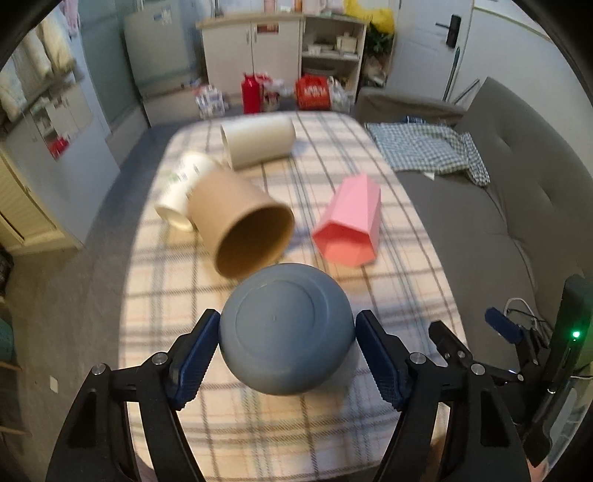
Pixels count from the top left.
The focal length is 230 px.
**Is a paper tub in the frame?**
Yes

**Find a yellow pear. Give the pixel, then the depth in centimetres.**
I don't see any yellow pear in this image.

**How far off is pixel (183, 224) from whoever took this picture?**
25.9 cm

**In terms of depth, which comes first from the camera: the faceted cup or pixel (475, 177)?**
The faceted cup

**Where in the image do you see a cylindrical cup, and how far from the camera (in centimetres)?**
(259, 145), 29.4 cm

**Give the pixel coordinates of the bench.**
(297, 426)

**Which object lies further away from the lens, pixel (252, 431) or pixel (158, 163)?**
Pixel (158, 163)

